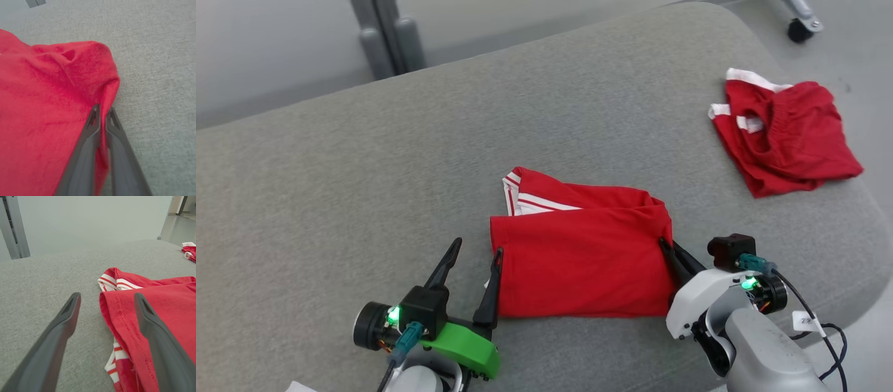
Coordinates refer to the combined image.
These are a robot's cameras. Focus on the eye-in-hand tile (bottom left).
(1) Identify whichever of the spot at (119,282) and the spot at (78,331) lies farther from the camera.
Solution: The spot at (119,282)
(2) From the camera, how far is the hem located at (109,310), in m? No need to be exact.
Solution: 0.16 metres
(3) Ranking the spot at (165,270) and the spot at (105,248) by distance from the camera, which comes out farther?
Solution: The spot at (105,248)
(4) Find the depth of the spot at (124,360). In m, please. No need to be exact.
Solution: 0.14 metres
